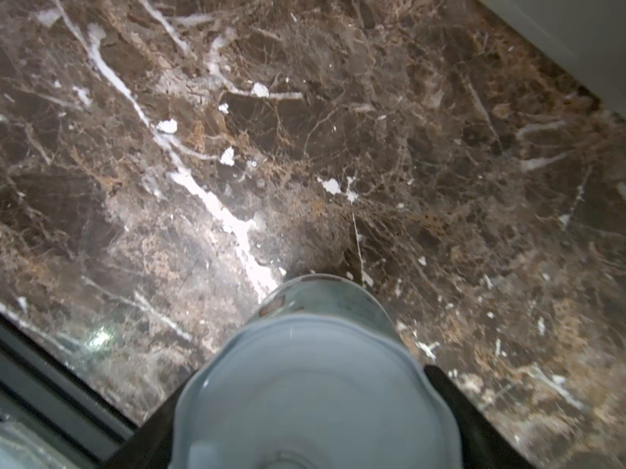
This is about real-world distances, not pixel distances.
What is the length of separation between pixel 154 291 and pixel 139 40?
0.460 ft

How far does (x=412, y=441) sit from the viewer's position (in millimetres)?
67

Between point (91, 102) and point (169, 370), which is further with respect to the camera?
point (169, 370)

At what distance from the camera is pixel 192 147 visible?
6.13 inches

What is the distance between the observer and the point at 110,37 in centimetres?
14.9

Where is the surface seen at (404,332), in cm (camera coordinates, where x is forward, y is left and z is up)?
(16.3, -5.7, -5.7)

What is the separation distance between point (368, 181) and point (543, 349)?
0.142m

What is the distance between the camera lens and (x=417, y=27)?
13.3 cm

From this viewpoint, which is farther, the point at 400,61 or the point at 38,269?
the point at 38,269

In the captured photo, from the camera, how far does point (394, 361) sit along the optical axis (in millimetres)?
68

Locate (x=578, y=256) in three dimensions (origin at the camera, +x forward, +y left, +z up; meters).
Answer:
(0.145, -0.150, -0.011)

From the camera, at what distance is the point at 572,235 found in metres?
0.144

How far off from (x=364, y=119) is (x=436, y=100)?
0.127 feet

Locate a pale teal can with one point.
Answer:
(315,390)

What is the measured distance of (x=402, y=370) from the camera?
68 millimetres

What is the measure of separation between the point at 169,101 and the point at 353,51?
107mm

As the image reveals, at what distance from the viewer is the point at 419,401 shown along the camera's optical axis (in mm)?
68

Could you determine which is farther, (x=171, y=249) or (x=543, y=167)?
(x=171, y=249)
